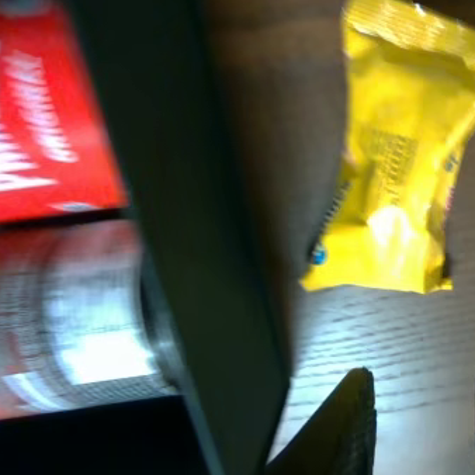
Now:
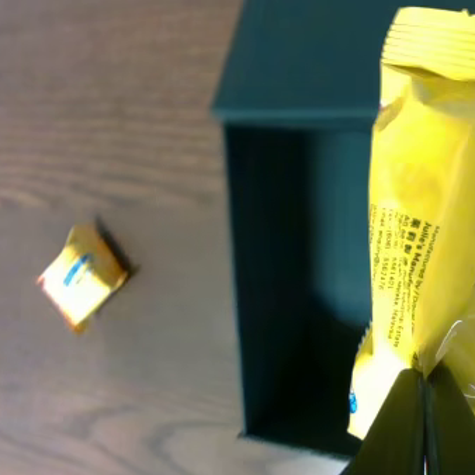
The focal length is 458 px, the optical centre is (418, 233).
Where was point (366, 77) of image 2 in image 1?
out of view
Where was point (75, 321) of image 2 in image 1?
out of view
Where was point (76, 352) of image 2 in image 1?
out of view
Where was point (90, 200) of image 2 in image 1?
out of view
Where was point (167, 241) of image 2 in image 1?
out of view
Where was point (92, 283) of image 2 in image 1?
out of view
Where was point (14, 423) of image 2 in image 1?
out of view
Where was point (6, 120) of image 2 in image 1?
out of view
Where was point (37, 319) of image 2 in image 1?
out of view
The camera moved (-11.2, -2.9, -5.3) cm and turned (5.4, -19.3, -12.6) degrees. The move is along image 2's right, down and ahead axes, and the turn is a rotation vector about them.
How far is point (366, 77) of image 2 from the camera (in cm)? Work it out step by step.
In image 1: out of view, so can't triangulate
Depth by eye ≈ 20.7 cm
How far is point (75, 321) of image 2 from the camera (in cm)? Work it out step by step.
In image 1: out of view, so can't triangulate
Depth by eye ≈ 37.6 cm
